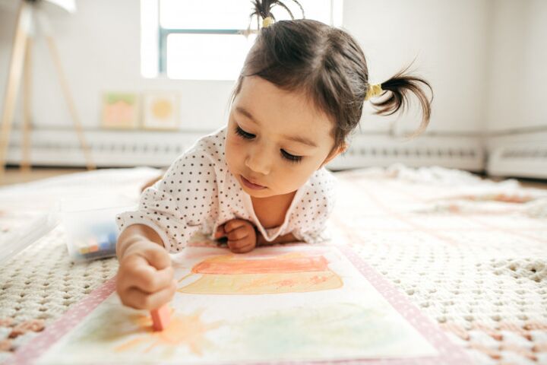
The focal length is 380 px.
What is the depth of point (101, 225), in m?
0.608
